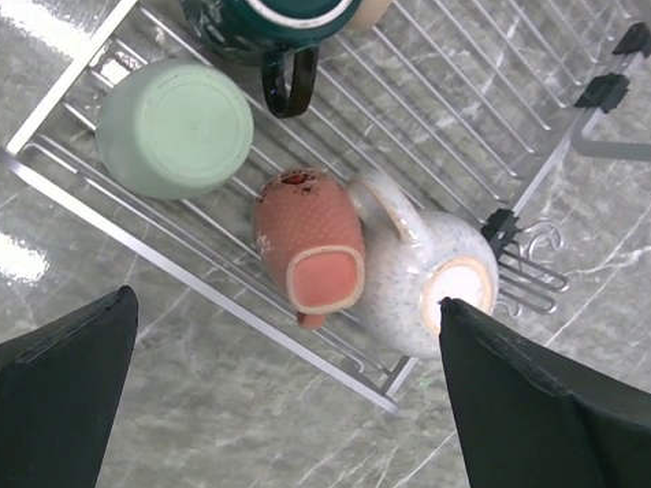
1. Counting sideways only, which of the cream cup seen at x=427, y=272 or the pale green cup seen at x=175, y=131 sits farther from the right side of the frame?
the pale green cup
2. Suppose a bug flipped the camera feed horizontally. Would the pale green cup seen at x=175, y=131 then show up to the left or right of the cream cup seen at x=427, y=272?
right
